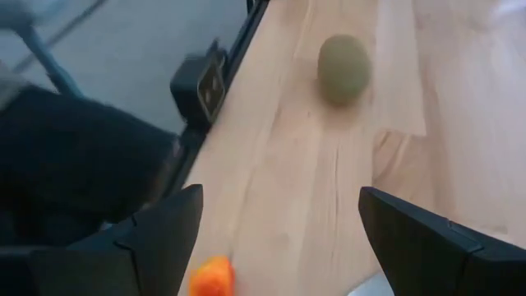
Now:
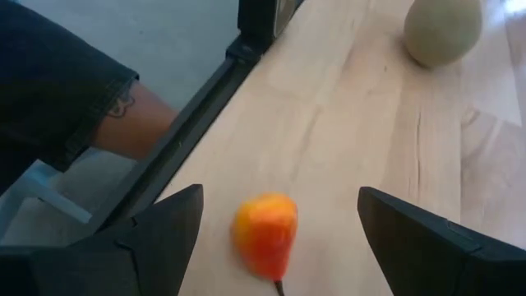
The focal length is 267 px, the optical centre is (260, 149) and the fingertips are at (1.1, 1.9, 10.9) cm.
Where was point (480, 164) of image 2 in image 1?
[389, 181]
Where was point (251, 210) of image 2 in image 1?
[195, 276]
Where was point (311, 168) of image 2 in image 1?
[251, 218]
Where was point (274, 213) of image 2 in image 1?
[209, 275]
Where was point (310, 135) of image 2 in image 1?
[248, 192]
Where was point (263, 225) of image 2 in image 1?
[201, 286]
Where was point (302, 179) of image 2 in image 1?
[244, 230]
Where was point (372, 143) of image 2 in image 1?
[298, 185]
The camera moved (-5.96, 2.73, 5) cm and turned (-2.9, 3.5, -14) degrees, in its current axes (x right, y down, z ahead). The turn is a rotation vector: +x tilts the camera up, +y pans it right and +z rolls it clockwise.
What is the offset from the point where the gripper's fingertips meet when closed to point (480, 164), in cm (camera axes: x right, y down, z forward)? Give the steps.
Same point in image 1: (389, 181)
Lens distortion: small
Corrected for the turn = (389, 181) rotated by (2.9, -3.5, 14) degrees = (359, 194)
Parallax in x = 359 - 480 = -121 px
Pixels from centre = 359 - 260 = 99 px
Depth = (focal length · move right - pixels from centre · move ahead) / parallax = (267 · (-5.96) - 99 · 5) / (-121) = (-1591.32 - 495) / (-121) = -2086.32 / (-121) = 17.2 cm
Right of the camera = (x - centre x) · depth / focal length = (480 - 260) · 17.2 / 267 = 14.2 cm
Down from the camera = (y - centre y) · depth / focal length = (164 - 149) · 17.2 / 267 = 1.0 cm
Offset = (right, down, depth) - fingertips = (14.2, 1.0, 17.2) - (1.1, 1.9, 10.9) = (13.1, -0.9, 6.3) cm
Would the fingertips close on that exact spot? no
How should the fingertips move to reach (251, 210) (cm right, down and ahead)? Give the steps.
Same point in image 1: (195, 276)
Lens distortion: small
Corrected for the turn = (195, 276) rotated by (2.9, -3.5, 14) degrees = (152, 241)
Parallax in x = 152 - 251 = -99 px
Pixels from centre = 152 - 260 = -108 px
Depth = (focal length · move right - pixels from centre · move ahead) / parallax = (267 · (-5.96) - (-108) · 5) / (-99) = (-1591.32 - (-540)) / (-99) = -1051.32 / (-99) = 10.6 cm
Right of the camera = (x - centre x) · depth / focal length = (251 - 260) · 10.6 / 267 = -0.4 cm
Down from the camera = (y - centre y) · depth / focal length = (210 - 149) · 10.6 / 267 = 2.4 cm
Offset = (right, down, depth) - fingertips = (-0.4, 2.4, 10.6) - (1.1, 1.9, 10.9) = (-1.5, 0.5, -0.3) cm
Would the fingertips close on that exact spot? yes
